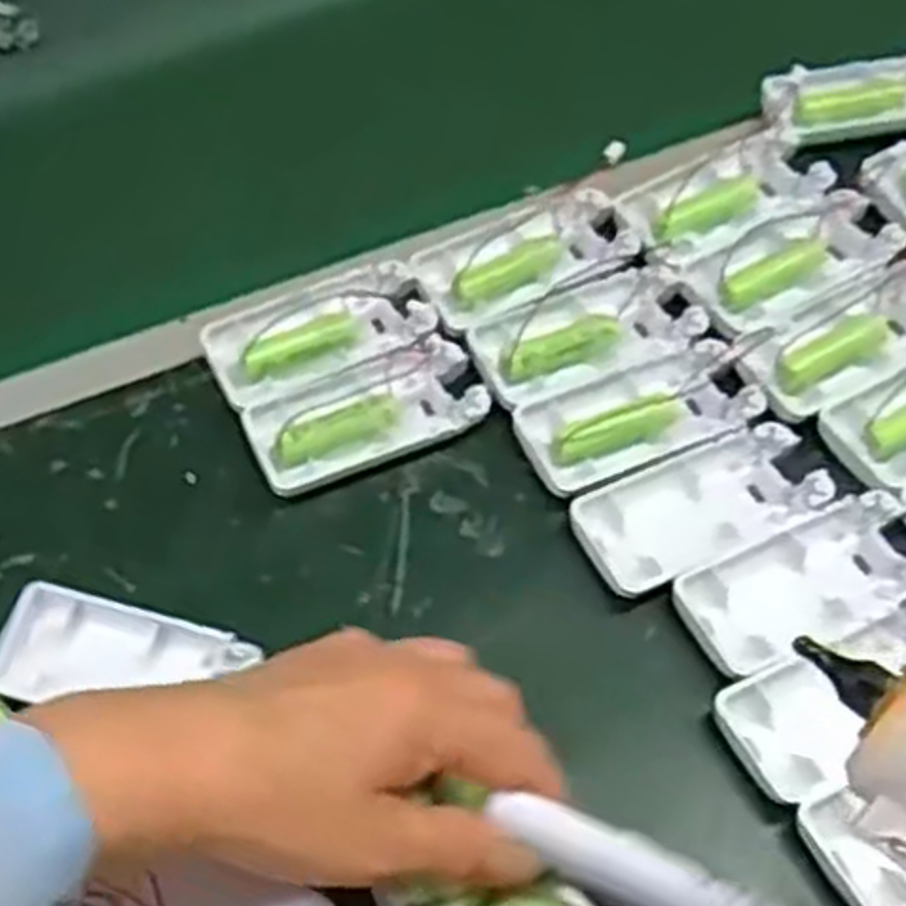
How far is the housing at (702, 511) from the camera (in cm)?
47.8
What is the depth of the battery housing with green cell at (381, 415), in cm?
50.9
